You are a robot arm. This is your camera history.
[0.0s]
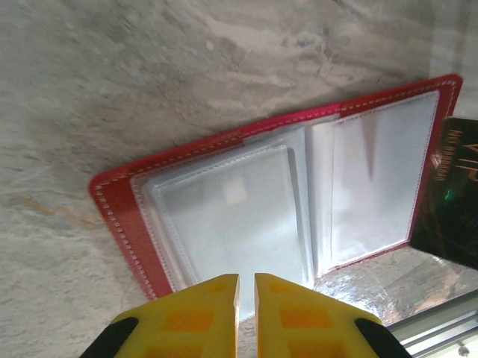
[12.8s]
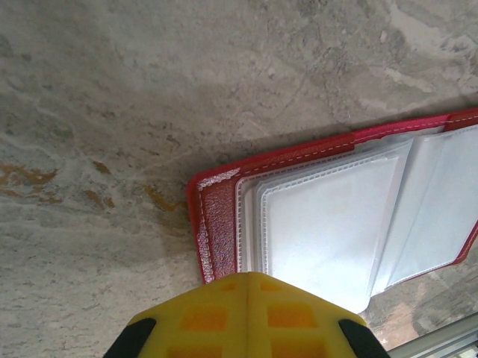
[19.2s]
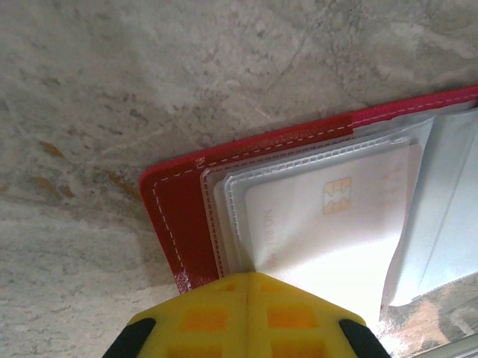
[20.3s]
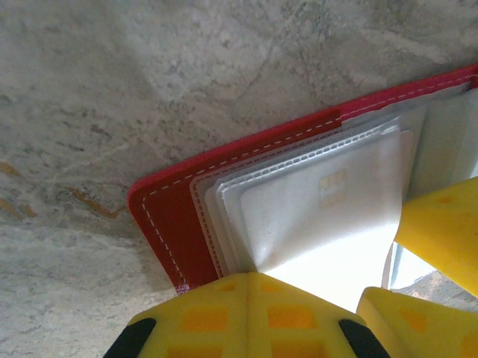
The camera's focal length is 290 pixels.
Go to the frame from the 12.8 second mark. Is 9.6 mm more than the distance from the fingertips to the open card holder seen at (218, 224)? nope
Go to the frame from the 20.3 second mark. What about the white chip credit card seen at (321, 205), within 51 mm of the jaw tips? yep
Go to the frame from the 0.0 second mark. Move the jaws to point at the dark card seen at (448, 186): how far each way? 102 mm to the right, 5 mm up
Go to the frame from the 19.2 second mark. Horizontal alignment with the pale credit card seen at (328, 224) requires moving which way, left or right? right
